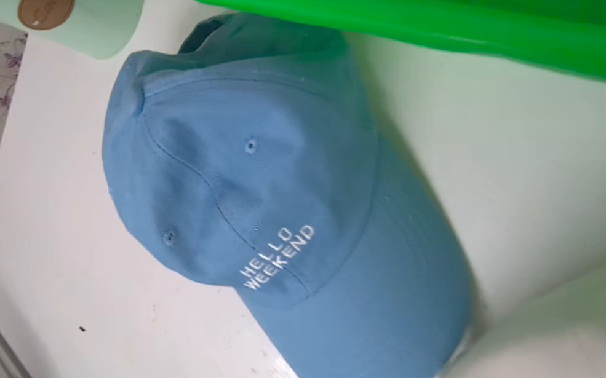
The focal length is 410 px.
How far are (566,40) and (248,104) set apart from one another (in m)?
0.125

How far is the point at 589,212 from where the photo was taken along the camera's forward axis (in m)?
0.237

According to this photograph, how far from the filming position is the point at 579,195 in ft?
0.784

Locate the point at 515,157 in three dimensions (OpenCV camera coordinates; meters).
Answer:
(0.113, -0.016, 0.251)

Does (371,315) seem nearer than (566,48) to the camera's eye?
No

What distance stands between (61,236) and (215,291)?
216 mm

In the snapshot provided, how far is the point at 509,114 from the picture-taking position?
0.253 m

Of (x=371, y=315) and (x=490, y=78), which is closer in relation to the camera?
(x=371, y=315)

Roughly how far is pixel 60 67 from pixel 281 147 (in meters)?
0.366

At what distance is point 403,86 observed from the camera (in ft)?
0.913

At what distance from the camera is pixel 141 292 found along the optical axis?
0.365 metres

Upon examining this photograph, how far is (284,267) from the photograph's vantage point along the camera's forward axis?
22.9 cm

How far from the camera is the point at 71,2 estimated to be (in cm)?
31.9

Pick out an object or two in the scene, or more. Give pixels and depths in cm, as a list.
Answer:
- blue cap (255,182): 21.3 cm

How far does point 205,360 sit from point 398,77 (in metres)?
0.249

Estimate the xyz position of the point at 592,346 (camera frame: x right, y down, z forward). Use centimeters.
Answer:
(9.8, 5.1, 16.2)

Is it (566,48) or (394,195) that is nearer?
(566,48)

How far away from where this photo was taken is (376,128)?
0.259 m
